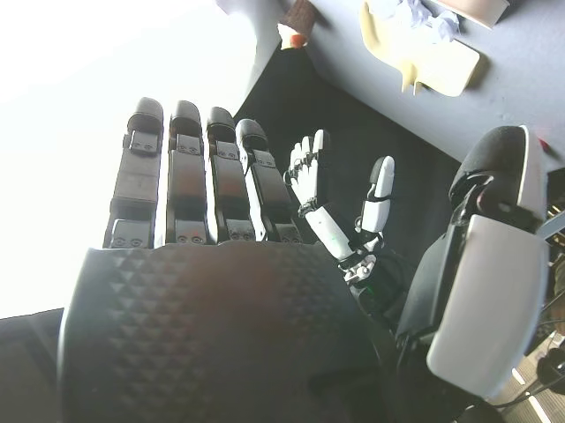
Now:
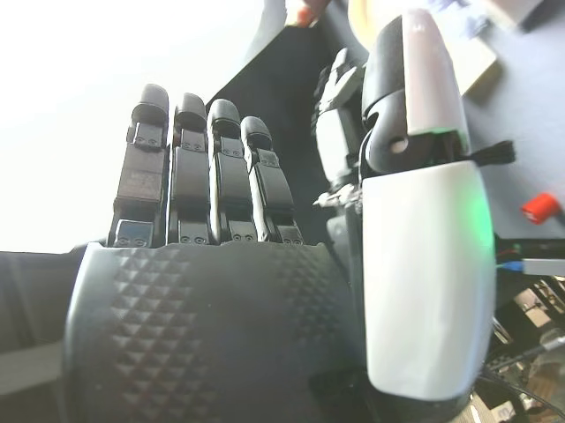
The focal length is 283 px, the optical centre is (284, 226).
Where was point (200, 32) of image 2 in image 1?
[210, 72]
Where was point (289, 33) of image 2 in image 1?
[277, 56]
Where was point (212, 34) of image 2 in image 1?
[219, 72]
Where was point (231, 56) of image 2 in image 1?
[236, 87]
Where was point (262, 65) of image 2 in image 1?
[260, 88]
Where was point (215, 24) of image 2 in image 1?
[220, 63]
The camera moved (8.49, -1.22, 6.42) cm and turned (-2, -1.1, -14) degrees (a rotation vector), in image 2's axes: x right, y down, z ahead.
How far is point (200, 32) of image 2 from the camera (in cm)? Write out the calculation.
In image 1: (210, 72)
Lens distortion: too large to triangulate
Estimated depth ≈ 44.8 cm
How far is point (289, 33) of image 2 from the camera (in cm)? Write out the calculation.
In image 1: (277, 56)
Lens distortion: too large to triangulate
Estimated depth ≈ 55.8 cm
